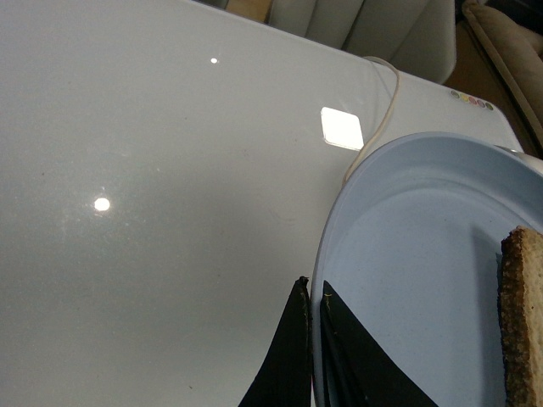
> How far from the camera would you say the spot at (375, 289) is?
[a] 127 millimetres
[b] 595 millimetres
[c] 275 millimetres
[d] 1289 millimetres
a
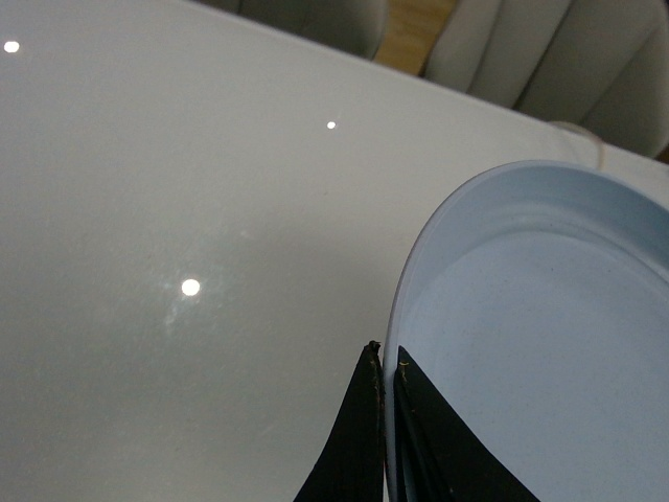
> How far from the camera would you say the spot at (163, 70) is?
[a] 295 millimetres
[b] 453 millimetres
b
